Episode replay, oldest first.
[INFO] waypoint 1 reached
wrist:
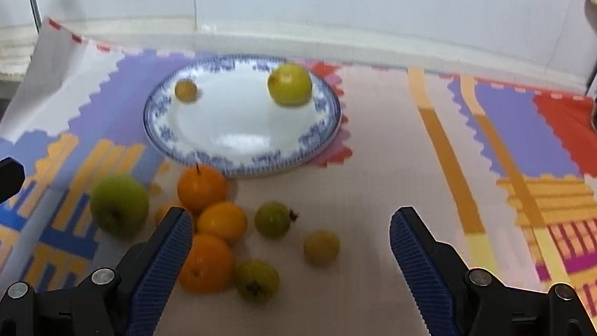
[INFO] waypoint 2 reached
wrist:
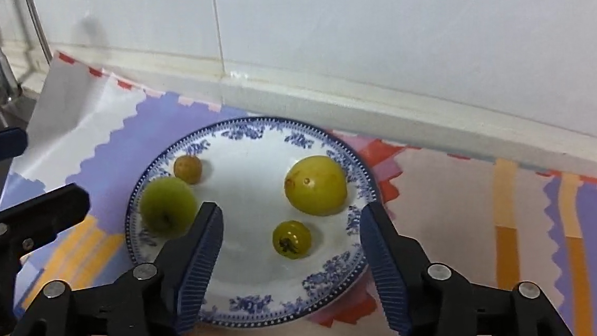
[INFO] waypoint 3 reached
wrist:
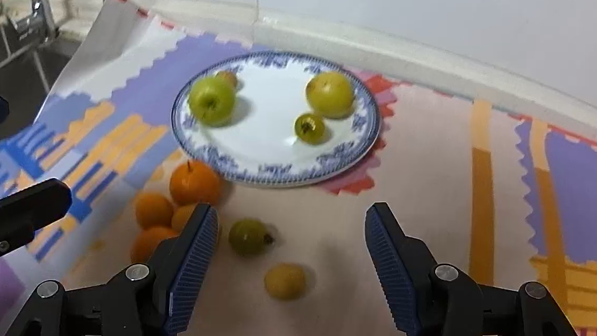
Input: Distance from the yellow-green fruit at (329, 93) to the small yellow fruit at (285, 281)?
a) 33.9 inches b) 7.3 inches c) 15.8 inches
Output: b) 7.3 inches
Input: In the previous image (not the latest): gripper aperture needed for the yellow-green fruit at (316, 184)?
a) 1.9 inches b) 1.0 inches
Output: a) 1.9 inches
